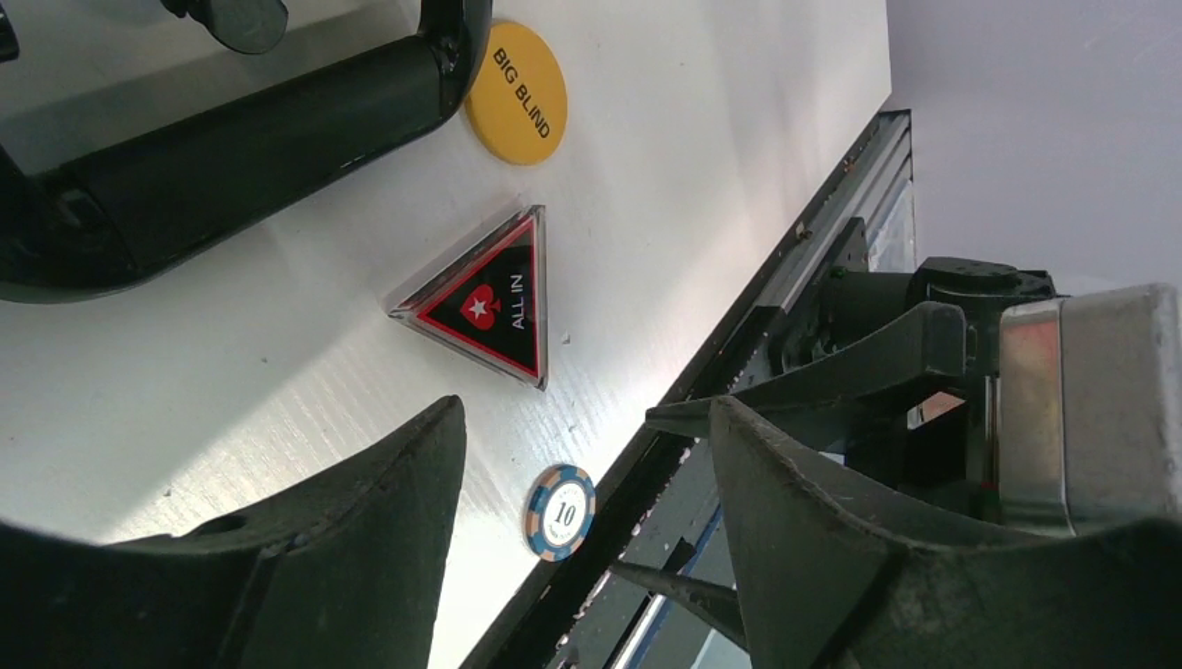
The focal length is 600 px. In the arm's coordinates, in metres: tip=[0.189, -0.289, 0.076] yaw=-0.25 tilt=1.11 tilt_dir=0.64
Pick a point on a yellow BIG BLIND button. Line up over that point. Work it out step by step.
Yellow BIG BLIND button: at (516, 91)
Going straight down, the gripper lands at: (419, 378)
Offset right in the picture ≈ 0.039 m
Offset up in the picture ≈ 0.097 m
Picture right, in the arm's axes = (cos(yaw), sin(yaw)) = (cos(-0.25), sin(-0.25)) = (0.969, -0.247)
Picture up, in the arm's axes = (-sin(yaw), cos(yaw)) = (0.247, 0.969)
Move = offset right × picture right + offset up × picture up = 0.039 × (0.969, -0.247) + 0.097 × (0.247, 0.969) = (0.062, 0.084) m
Target = tip + move = (0.189, -0.289) + (0.062, 0.084) = (0.251, -0.205) m
Length of the move = √(0.062² + 0.084²) = 0.104 m
Lined up before the move (within 0.02 m)? 0.104 ≥ 0.02, so no
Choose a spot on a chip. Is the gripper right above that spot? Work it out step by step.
Chip: at (561, 512)
Going straight down, the gripper lands at: (419, 378)
Offset right in the picture ≈ 0.065 m
Offset up in the picture ≈ -0.066 m
Picture right, in the arm's axes = (cos(yaw), sin(yaw)) = (cos(-0.25), sin(-0.25)) = (0.969, -0.247)
Picture up, in the arm's axes = (-sin(yaw), cos(yaw)) = (0.247, 0.969)
Move = offset right × picture right + offset up × picture up = 0.065 × (0.969, -0.247) + (-0.066) × (0.247, 0.969) = (0.047, -0.080) m
Target = tip + move = (0.189, -0.289) + (0.047, -0.080) = (0.236, -0.369) m
Length of the move = √(0.047² + (-0.080)²) = 0.093 m
Lined up (within 0.02 m)? 0.093 ≥ 0.02, so no
